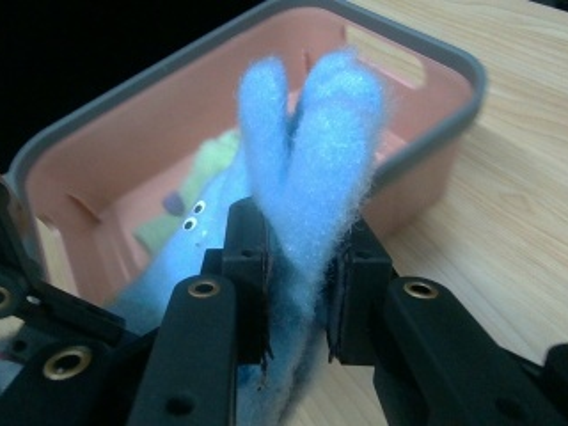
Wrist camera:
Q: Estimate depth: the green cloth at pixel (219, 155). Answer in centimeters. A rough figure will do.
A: Roughly 27 cm.
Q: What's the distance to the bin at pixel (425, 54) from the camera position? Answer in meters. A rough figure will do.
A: Approximately 0.24 m.
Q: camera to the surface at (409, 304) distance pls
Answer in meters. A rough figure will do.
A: The depth is 0.07 m.
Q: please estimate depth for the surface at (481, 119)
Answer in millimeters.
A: Estimated at 313 mm.
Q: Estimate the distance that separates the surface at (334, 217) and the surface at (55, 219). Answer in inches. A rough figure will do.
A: Roughly 10 in in a straight line.
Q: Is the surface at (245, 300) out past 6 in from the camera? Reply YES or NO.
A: NO
